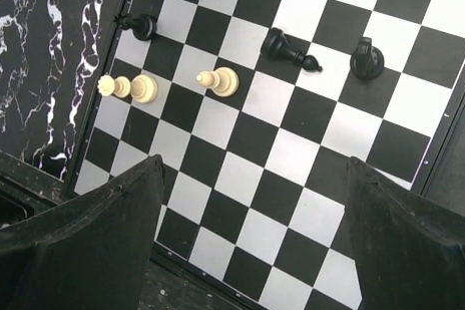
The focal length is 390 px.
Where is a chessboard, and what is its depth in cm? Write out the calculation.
Position in the image: (256, 159)
Edges: (102, 70), (435, 168)
Size in the image = √((435 - 102)² + (168 - 70)²) = 347 px
True size ≈ 30.6 cm
Distance = focal length × true size / size in the image = 390 × 30.6 / 347 = 34.4 cm
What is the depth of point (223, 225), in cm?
33.4
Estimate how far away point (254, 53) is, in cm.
32.2
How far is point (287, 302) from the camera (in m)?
0.32
